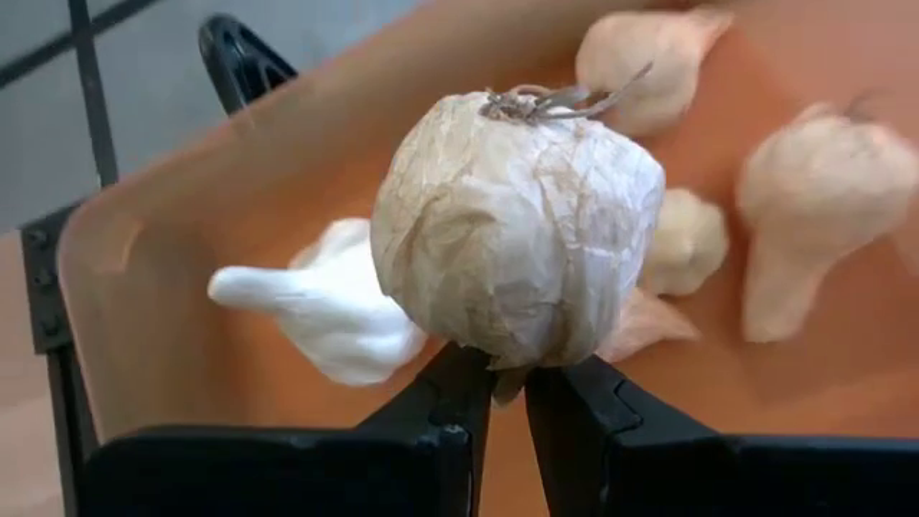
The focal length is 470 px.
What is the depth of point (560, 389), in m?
0.075
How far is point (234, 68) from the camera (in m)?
0.180
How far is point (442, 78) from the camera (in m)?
0.156
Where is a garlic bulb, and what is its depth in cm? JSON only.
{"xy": [827, 184], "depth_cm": 12.5}
